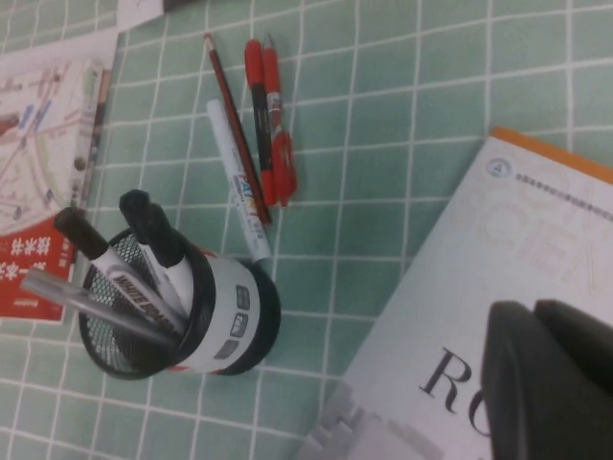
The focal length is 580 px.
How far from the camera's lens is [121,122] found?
535mm

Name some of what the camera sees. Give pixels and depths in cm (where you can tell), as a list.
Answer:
- white marker (235, 176): 44.0 cm
- black mesh pen holder (215, 321)

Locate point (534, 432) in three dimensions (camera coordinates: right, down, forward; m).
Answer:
(0.028, 0.024, 0.070)

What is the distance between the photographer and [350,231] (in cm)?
39.8

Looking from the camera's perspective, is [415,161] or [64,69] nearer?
[415,161]

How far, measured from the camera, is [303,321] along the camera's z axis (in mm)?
397

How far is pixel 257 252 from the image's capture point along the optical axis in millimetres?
414

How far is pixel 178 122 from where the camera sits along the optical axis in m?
0.502

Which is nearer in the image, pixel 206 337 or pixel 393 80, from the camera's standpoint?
pixel 206 337

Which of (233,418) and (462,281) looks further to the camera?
(233,418)

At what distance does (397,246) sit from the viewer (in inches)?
14.92

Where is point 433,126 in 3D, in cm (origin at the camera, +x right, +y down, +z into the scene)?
(9.0, -7.4, 38.9)

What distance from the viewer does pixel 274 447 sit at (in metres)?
0.384

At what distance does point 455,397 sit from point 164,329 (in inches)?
6.49

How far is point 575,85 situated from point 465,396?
0.643 feet

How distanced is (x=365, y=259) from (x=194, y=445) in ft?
0.590

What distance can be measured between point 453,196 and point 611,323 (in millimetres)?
110

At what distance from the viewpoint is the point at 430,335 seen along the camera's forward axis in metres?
0.338
